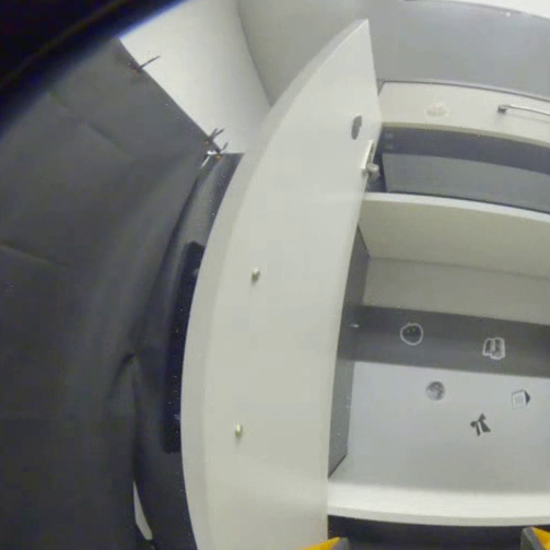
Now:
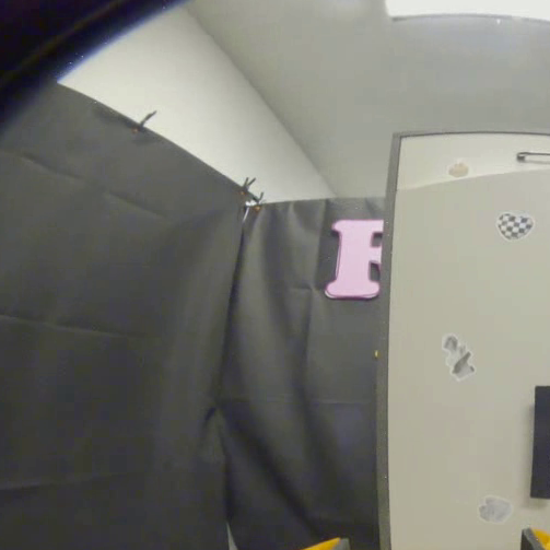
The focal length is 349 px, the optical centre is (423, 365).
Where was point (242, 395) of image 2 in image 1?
[163, 344]
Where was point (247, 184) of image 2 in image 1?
[214, 134]
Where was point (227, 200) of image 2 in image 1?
[191, 147]
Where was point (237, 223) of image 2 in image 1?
[194, 169]
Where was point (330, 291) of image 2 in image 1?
hidden
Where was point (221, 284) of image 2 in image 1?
[164, 226]
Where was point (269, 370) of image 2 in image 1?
hidden
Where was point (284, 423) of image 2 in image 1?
hidden
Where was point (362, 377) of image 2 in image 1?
hidden
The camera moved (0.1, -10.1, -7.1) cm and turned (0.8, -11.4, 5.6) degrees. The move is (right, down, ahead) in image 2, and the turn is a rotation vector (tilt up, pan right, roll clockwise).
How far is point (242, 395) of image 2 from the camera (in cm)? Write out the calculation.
Match in image 1: (163, 344)
Lens distortion: too large to triangulate
Depth by eye ≈ 102.1 cm
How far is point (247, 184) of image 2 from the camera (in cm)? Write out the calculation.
Match in image 1: (214, 134)
Lens distortion: too large to triangulate
Depth by eye ≈ 114.2 cm
